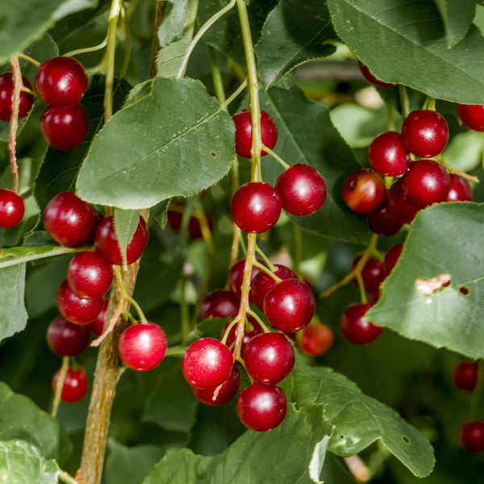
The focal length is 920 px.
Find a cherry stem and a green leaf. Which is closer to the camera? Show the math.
Cherry stem: pixel (14, 120), depth ~ 15.8 cm
Green leaf: pixel (320, 155), depth ~ 19.7 cm
Depths: 15.8 < 19.7
Answer: cherry stem
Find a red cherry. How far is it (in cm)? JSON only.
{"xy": [68, 219], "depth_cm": 15.6}
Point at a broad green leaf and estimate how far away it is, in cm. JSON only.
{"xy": [158, 148], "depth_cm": 14.6}
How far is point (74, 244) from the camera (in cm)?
16.1
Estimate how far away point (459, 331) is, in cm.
14.0
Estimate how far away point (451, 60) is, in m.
0.15
